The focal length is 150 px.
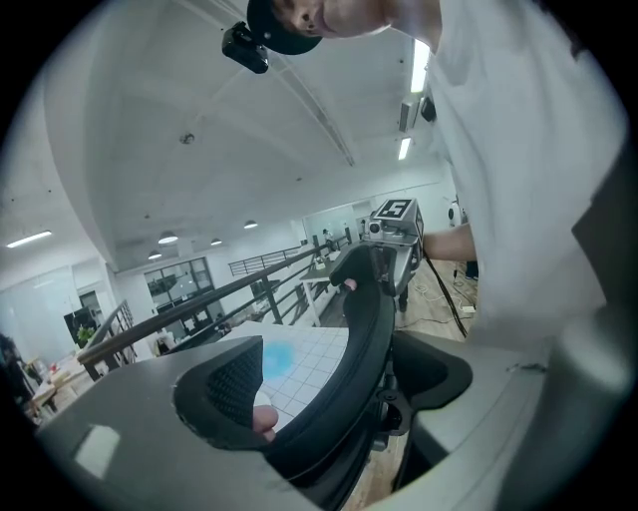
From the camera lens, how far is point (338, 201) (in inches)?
210.44

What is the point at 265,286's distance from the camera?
5.153 ft

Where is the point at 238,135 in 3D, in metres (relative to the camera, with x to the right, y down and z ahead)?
(-1.578, -2.310, 2.185)

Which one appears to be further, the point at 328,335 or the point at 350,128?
the point at 350,128

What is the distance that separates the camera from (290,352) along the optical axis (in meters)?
0.614

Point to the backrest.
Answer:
(364,330)

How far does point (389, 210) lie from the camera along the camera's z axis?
28.3 centimetres

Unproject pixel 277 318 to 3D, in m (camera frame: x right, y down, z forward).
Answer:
(-0.519, 0.722, 1.654)

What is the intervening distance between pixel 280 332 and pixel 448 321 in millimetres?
1773

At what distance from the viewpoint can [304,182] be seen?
5391mm

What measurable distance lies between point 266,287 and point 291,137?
10.392 ft

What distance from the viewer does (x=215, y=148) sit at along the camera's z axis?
2.267 meters

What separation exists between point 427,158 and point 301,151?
4.164 meters

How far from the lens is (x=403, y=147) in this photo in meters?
2.863

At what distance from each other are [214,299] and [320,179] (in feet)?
17.613

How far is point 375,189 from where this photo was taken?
4.885 m

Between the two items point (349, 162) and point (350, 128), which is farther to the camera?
point (349, 162)

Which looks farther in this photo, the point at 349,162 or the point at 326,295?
the point at 349,162
